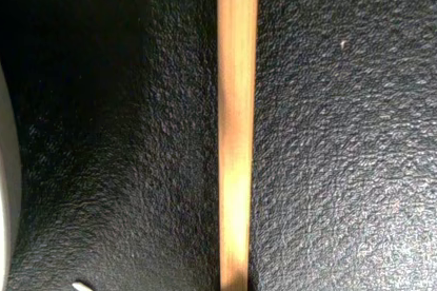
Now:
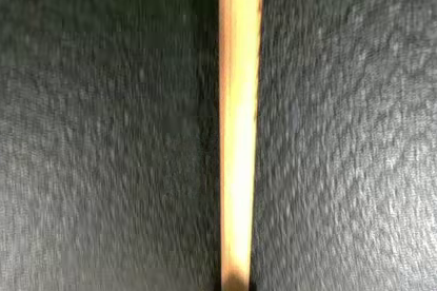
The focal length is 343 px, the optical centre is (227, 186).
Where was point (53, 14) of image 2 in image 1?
out of view
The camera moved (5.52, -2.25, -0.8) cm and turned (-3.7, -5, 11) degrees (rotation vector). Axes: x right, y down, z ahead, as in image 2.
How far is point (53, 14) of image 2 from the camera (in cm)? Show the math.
Same point in image 1: out of view, so can't triangulate
Depth ≈ 6.1 cm
